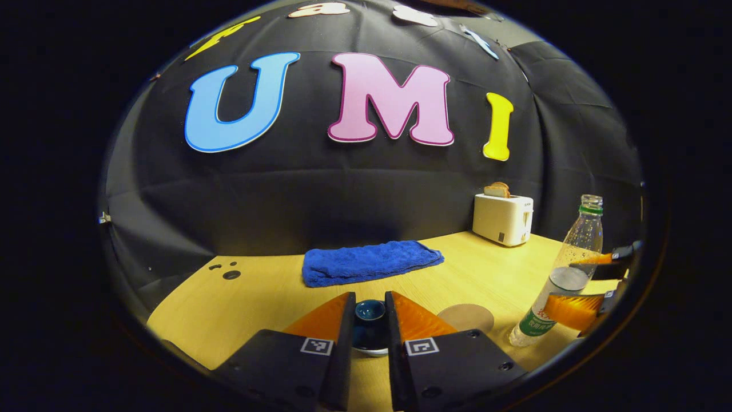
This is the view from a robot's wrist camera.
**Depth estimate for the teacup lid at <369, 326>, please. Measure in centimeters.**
10.5

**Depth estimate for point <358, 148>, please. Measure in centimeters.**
39.7

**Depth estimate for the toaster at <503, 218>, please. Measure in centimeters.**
41.7

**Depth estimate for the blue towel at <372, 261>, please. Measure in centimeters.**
41.5

